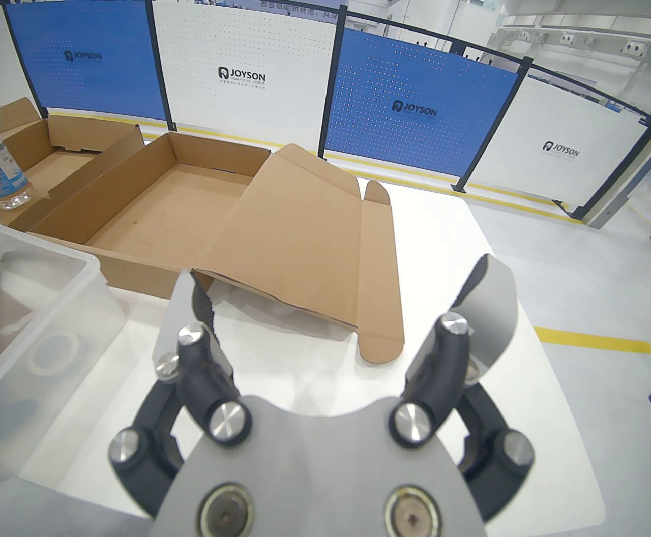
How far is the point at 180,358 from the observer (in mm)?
75

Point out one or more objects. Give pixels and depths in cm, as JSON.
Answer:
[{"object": "table", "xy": [457, 265], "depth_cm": 42.7}]

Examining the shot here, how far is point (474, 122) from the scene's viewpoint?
208.1cm

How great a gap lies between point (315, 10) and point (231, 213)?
7.566ft

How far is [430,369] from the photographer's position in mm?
72

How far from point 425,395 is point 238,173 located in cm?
53.5

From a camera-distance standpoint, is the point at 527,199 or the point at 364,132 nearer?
the point at 364,132

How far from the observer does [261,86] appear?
2.065m

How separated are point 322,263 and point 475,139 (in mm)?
2561

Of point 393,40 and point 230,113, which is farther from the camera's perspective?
point 230,113

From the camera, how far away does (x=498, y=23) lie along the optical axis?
7.876 feet

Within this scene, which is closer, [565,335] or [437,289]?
[437,289]

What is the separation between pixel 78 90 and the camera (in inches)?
83.88

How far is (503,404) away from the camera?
0.272 m

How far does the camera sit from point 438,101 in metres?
2.006

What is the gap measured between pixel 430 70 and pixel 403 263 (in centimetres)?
220.1

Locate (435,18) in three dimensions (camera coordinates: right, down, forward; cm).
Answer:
(109.0, -233.7, 220.9)

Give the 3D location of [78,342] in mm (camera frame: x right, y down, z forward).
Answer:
(-224, 78, 205)
